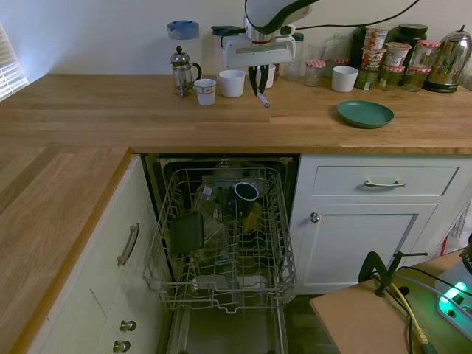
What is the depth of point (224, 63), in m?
0.791
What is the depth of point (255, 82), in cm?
85.4
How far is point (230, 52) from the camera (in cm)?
77.1
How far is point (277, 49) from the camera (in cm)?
79.2
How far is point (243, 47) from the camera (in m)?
0.772
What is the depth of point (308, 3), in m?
0.541
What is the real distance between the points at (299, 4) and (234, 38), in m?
0.246
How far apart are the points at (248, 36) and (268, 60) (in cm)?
9.2
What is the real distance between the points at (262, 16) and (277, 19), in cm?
3.1
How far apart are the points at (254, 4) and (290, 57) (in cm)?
25.6
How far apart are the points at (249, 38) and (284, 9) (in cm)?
19.3
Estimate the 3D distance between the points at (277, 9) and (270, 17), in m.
0.020
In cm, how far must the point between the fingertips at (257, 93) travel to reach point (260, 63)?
10.1
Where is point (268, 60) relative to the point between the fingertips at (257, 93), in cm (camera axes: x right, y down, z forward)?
2.2, -6.6, -8.4
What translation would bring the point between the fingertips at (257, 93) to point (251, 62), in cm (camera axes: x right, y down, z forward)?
-2.5, -5.9, -9.1
